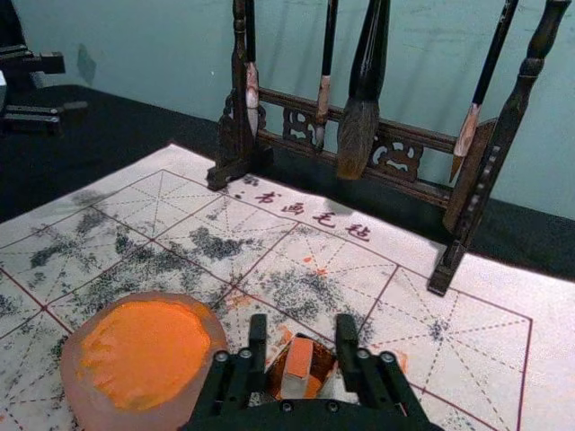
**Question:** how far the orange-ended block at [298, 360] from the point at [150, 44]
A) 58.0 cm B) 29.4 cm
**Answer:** A)

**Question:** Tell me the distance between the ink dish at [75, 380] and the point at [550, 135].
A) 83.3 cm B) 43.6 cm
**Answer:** B)

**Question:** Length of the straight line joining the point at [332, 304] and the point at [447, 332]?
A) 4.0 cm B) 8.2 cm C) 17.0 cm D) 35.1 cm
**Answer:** B)

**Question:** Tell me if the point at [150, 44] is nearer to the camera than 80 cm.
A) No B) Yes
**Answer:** B)

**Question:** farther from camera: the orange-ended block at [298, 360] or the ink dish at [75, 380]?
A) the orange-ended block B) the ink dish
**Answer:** B)

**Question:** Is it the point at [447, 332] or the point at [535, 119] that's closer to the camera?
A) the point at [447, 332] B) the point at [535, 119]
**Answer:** A)

